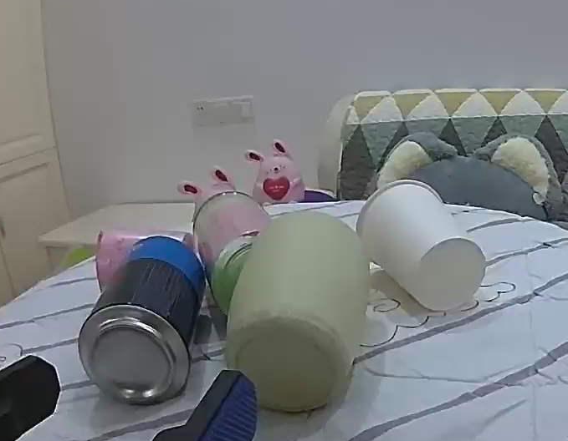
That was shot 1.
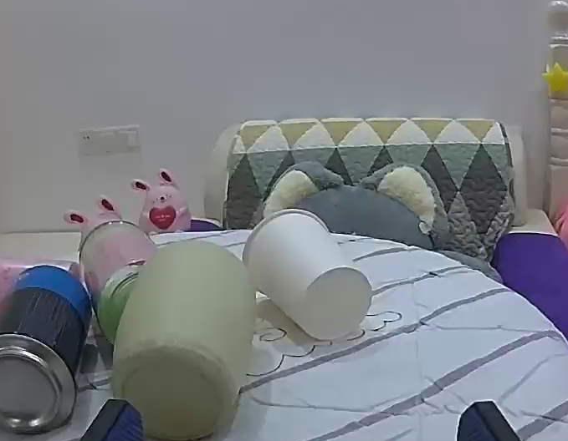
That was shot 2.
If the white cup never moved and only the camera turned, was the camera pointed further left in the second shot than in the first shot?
no
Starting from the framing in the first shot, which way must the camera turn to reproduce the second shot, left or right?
right
